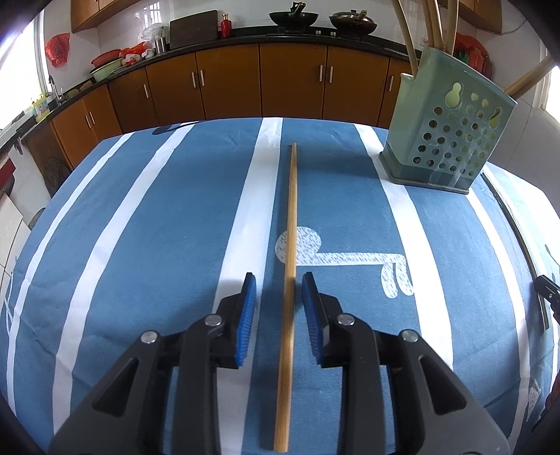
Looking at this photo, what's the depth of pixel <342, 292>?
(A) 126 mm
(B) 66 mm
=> A
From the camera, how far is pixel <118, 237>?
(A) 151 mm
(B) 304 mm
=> A
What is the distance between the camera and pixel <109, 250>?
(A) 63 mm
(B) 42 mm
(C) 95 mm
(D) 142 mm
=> D
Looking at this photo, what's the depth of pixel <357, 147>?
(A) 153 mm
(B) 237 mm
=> B
